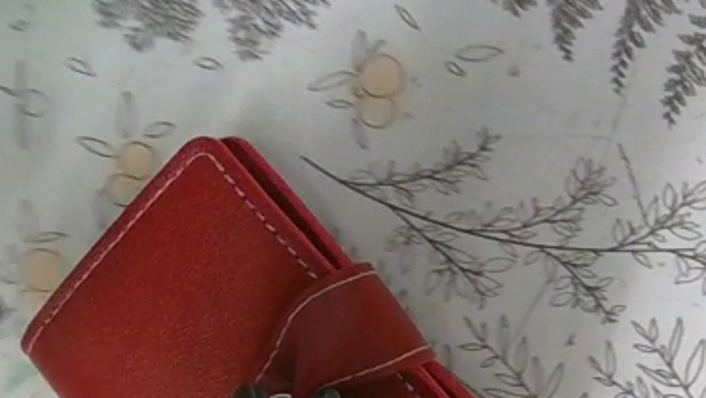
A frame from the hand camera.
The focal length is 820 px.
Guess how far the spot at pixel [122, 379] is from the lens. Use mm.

Roughly 158 mm.

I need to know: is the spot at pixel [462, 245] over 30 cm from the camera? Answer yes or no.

No.

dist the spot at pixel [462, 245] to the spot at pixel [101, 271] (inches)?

Roughly 3.1 in.

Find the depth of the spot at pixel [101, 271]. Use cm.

Roughly 15.9 cm.

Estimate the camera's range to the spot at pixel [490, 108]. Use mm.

Roughly 187 mm.

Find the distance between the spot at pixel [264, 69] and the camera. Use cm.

Roughly 19.5 cm.

